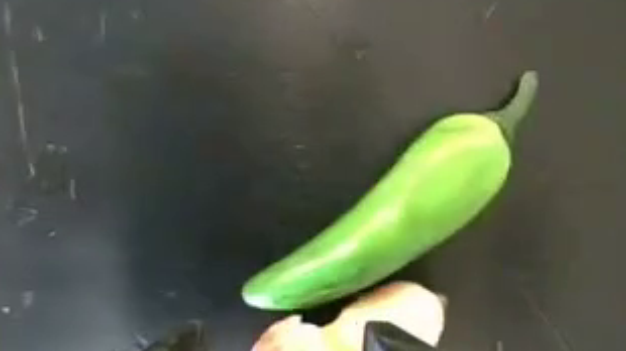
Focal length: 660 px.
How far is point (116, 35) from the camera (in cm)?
11.4
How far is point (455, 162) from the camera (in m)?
0.104
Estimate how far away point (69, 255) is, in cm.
12.2
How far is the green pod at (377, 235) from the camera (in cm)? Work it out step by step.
Actual span ≈ 5.5 cm
Opposite edges: (289, 310), (530, 106)
Span in pixels = √((530 - 289)² + (310 - 106)²) = 316 px
Distance = focal length × actual span / span in pixels = 660 × 5.5 / 316 = 11.5 cm
